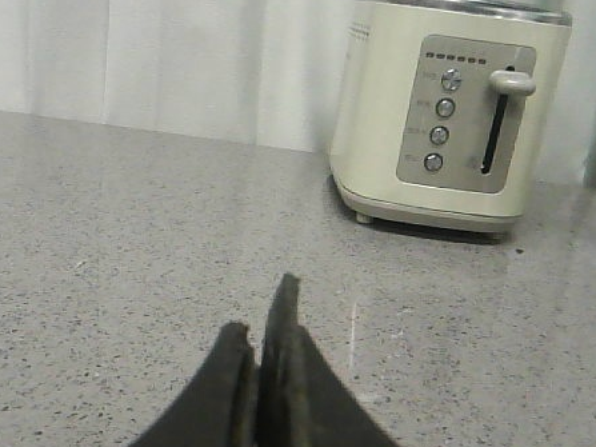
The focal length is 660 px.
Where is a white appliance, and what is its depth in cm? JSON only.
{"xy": [451, 72], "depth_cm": 47.3}
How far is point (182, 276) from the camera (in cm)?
39.8
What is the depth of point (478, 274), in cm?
46.1
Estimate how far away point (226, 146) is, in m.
0.745
